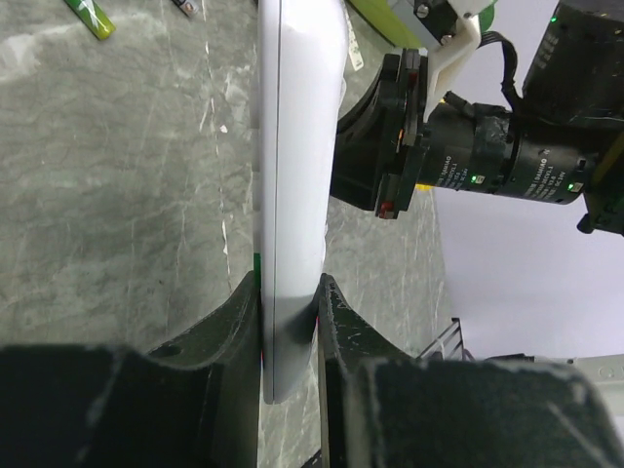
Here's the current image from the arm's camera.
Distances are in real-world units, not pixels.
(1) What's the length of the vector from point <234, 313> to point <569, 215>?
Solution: 76.0 cm
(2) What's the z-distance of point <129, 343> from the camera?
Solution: 18.9 cm
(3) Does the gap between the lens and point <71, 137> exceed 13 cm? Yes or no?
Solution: Yes
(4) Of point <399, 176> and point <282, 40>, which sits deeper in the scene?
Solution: Point <399, 176>
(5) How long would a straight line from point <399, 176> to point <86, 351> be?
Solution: 24.2 cm
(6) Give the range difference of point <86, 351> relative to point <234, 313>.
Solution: -6.7 cm
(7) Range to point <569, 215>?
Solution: 68.2 cm
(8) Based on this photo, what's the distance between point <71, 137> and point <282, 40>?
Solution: 14.7 cm
